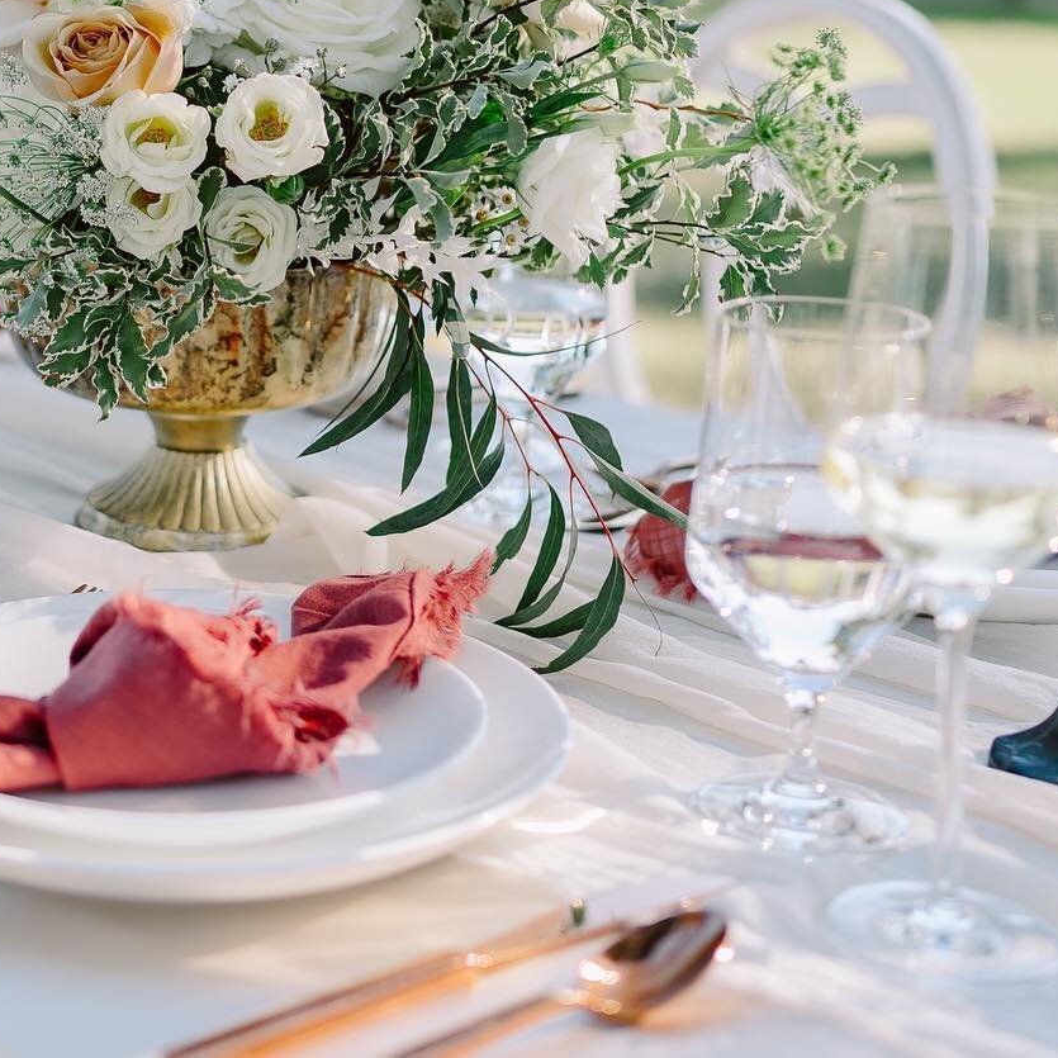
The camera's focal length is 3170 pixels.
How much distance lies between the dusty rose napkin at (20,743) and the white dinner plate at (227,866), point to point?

Roughly 0.100 meters.

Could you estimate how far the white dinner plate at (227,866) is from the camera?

Roughly 1.013 meters.

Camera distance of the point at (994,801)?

Roughly 1.145 meters.

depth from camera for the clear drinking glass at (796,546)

Roughly 1.069 meters.

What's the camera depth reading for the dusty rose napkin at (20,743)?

Roughly 1.079 meters.

